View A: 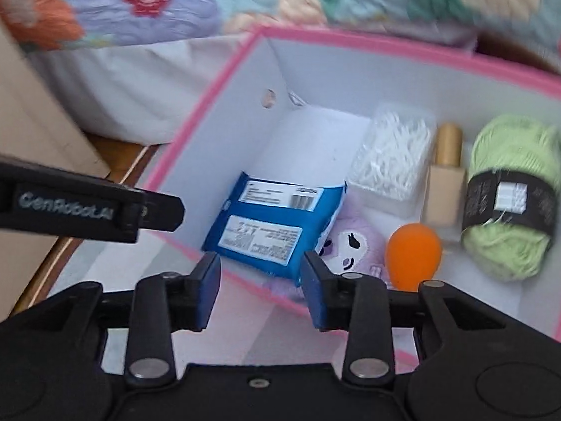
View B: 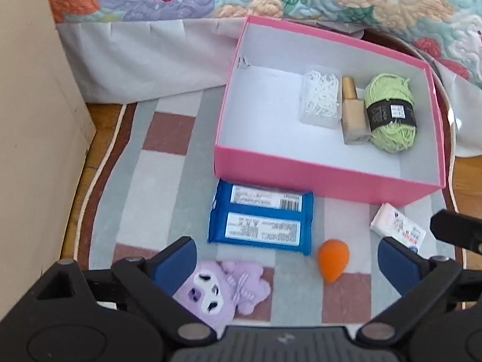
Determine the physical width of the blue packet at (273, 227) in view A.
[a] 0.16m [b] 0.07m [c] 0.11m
b
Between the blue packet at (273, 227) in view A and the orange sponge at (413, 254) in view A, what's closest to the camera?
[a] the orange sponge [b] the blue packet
a
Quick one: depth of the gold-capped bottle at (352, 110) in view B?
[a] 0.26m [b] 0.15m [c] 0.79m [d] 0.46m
d
